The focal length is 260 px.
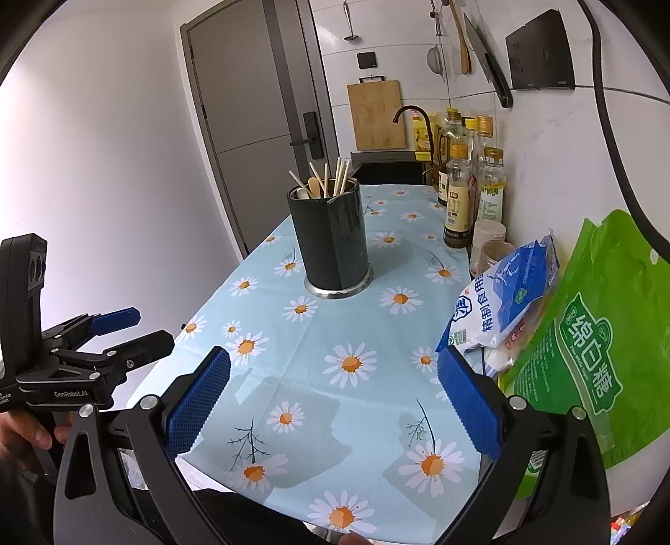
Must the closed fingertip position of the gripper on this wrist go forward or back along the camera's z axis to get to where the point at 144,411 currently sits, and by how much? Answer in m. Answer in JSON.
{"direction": "back", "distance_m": 0.073}

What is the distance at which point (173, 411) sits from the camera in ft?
0.20

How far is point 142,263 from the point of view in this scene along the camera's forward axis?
1207 mm

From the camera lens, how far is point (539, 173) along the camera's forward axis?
0.23 m

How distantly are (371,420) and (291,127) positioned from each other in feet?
4.78

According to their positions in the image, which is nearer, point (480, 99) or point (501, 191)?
point (501, 191)

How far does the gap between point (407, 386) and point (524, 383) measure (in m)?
0.13

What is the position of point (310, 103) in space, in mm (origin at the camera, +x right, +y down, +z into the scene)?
(-120, -929, 1142)

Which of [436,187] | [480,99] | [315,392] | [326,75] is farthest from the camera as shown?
[326,75]

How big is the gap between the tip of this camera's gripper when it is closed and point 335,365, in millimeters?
188

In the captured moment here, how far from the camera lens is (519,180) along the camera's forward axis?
29.6cm

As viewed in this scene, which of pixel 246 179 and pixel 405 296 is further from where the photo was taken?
pixel 246 179

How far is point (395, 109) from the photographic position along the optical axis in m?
1.02

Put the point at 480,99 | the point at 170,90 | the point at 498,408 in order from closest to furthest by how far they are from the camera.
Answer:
1. the point at 498,408
2. the point at 480,99
3. the point at 170,90

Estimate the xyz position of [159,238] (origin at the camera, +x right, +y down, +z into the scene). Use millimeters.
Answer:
(-1059, -241, 1302)

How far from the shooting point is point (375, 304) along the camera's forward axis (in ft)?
1.24

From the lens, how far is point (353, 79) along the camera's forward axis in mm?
986

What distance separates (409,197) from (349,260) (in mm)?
444

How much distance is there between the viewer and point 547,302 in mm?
165

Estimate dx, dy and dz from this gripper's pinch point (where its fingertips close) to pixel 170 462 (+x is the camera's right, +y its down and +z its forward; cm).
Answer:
(-4.2, 1.0, -8.7)

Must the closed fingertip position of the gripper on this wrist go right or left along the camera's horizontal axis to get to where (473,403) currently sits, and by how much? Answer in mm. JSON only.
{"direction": "right", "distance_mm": 48}

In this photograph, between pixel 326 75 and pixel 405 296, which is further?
pixel 326 75

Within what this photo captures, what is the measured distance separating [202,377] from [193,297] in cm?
178.3

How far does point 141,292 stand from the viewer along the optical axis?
1210 millimetres

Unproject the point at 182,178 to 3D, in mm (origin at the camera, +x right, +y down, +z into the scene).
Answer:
(-988, -651, 1394)

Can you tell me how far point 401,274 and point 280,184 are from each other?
131.5 centimetres

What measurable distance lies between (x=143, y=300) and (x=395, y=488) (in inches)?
62.38
